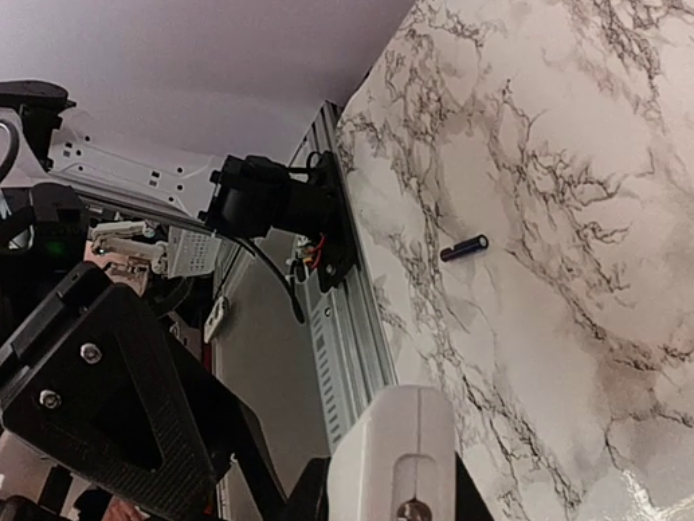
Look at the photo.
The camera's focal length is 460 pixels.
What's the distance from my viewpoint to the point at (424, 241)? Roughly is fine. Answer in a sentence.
The point at (424, 241) appears at a camera distance of 387 mm.

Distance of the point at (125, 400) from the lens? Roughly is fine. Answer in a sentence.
The point at (125, 400) is at a depth of 136 mm.

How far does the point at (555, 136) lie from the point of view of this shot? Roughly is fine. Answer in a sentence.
Measured from the camera, the point at (555, 136) is 280 mm away.

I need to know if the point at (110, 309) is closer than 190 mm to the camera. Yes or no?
Yes.

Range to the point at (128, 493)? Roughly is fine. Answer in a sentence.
As far as I can tell, the point at (128, 493) is 104 mm from the camera.

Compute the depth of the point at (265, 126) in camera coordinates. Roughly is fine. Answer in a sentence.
As far as I can tell, the point at (265, 126) is 698 mm from the camera.

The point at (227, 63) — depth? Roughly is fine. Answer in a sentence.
The distance from the camera to the point at (227, 63) is 608 mm.

